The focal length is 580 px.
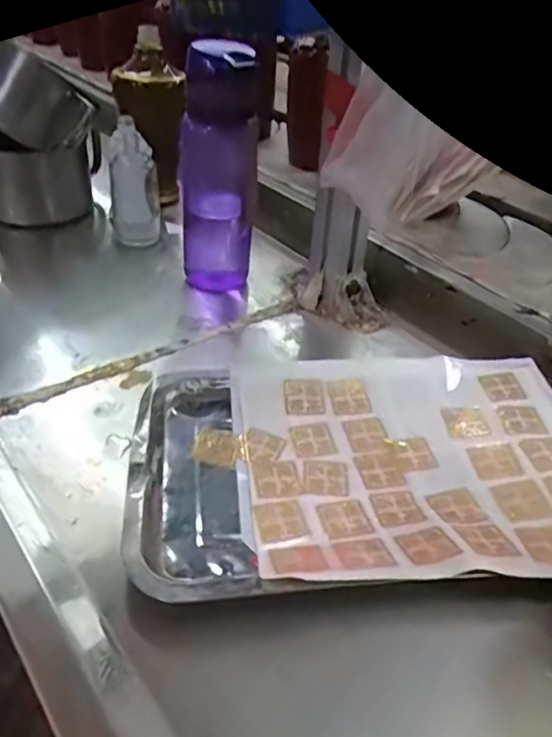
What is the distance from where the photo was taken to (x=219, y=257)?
1.865 ft

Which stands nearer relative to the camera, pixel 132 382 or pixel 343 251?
pixel 132 382

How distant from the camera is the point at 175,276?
0.741m

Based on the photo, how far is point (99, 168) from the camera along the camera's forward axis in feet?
2.565

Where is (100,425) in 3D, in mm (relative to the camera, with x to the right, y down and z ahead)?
(-137, 44, 453)

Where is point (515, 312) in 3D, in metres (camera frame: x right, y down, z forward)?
(0.225, -0.053, 0.545)

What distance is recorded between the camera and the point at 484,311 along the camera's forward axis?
560 mm

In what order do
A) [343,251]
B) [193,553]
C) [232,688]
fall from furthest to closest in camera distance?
[343,251] > [193,553] > [232,688]

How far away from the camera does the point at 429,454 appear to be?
0.445 metres

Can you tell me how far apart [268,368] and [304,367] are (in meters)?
0.034

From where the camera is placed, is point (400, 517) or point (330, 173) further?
point (330, 173)

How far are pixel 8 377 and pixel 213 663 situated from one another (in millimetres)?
383

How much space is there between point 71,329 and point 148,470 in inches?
12.20

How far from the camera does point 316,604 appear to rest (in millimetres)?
343

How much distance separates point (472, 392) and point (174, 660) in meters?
0.318

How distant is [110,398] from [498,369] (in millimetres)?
338

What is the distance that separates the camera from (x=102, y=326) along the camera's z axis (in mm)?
685

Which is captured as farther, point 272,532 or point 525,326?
point 525,326

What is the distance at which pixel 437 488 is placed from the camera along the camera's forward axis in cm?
41.6

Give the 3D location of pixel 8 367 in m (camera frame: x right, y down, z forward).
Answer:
(-0.267, -0.001, 0.580)

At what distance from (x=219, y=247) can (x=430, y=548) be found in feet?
1.132

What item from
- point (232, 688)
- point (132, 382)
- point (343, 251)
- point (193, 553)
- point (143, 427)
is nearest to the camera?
point (232, 688)

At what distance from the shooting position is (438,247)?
0.678 m
